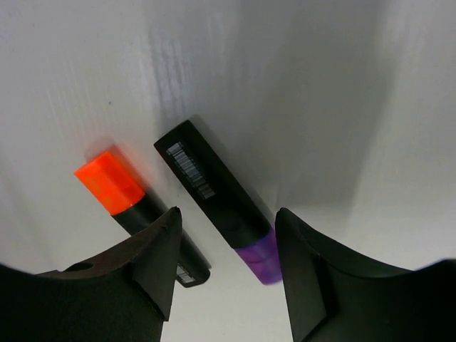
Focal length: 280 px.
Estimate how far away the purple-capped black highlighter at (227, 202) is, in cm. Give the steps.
Real size ≈ 2.4 cm
Edge pixels: (208, 218), (244, 190)
Apparent size = sqrt((244 - 208)^2 + (218 - 190)^2) = 46 px
Distance from the camera = focal length * real size / apparent size = 280 * 2.4 / 46 = 14.6 cm
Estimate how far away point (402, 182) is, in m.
0.134
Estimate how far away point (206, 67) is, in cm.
12.5
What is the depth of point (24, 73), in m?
0.144
